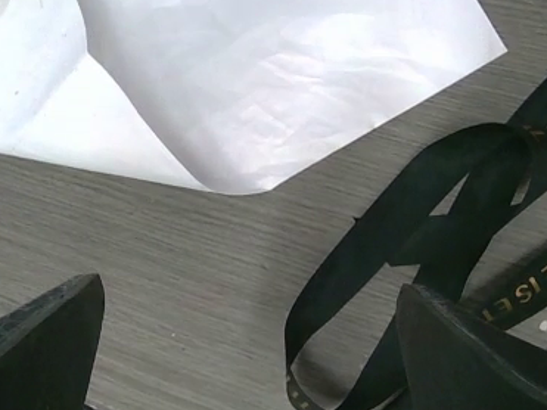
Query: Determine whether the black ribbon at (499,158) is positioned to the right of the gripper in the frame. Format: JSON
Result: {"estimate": true}
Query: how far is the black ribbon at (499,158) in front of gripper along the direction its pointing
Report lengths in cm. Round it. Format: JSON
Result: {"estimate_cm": 12}
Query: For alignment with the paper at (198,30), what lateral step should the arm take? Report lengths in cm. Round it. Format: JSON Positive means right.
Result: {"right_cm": -3}
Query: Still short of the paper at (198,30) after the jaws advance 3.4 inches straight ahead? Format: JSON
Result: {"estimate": true}
